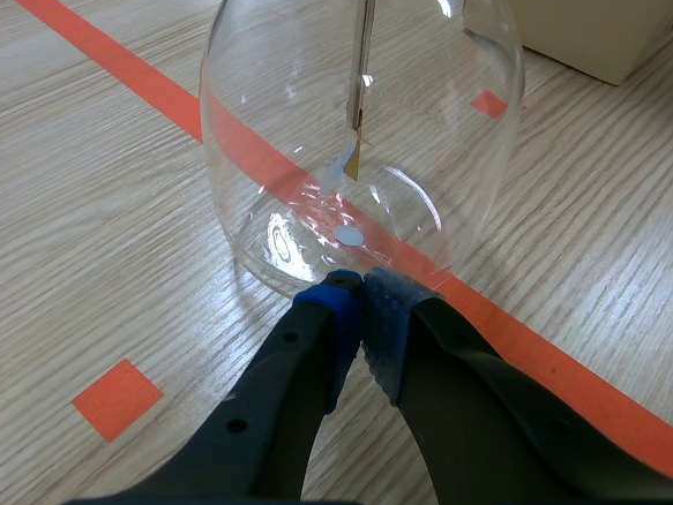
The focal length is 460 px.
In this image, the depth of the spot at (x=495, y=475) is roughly 7 cm.
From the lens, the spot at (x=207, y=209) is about 18 cm away.
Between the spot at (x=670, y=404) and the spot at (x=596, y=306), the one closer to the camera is the spot at (x=670, y=404).
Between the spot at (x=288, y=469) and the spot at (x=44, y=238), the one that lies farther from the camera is the spot at (x=44, y=238).
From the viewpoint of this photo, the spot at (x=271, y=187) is 19 cm away.
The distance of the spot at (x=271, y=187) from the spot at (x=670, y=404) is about 16 cm.
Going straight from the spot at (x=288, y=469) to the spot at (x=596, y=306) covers 13 cm.
